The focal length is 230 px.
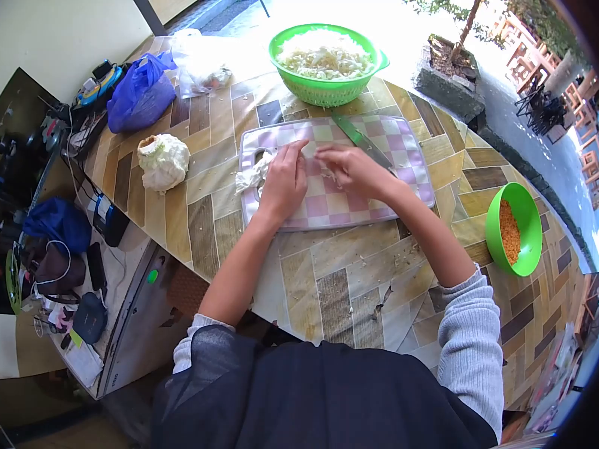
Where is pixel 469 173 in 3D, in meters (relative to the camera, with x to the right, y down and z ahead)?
(0.401, -0.114, 0.421)

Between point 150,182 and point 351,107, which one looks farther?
point 351,107

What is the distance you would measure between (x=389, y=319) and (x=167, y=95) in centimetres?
68.9

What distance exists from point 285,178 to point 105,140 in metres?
0.572

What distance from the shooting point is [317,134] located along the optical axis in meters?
0.419

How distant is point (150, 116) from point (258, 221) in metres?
0.403

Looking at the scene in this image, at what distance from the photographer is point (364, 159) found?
12.86 inches

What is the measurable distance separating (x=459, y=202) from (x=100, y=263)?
105.2 centimetres

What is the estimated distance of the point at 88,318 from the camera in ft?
1.625

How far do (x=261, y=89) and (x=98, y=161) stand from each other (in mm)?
497

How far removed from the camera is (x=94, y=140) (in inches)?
18.21

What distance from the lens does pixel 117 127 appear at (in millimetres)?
385

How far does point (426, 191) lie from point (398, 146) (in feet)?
0.343

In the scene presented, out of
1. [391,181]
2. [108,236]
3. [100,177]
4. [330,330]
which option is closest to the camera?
[391,181]

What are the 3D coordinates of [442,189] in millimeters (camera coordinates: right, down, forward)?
(299, -70, 407)

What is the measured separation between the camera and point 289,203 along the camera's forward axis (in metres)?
0.348

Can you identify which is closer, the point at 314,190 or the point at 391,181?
the point at 391,181

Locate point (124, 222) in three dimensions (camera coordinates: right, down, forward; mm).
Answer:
(-559, -1, 583)

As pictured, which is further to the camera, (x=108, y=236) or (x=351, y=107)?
(x=108, y=236)

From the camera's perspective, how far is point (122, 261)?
57.4 centimetres

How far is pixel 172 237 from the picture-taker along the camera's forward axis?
0.393 meters

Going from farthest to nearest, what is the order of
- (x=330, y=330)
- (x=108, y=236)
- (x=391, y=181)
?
(x=108, y=236) → (x=330, y=330) → (x=391, y=181)

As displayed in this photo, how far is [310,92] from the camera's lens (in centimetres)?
37.4
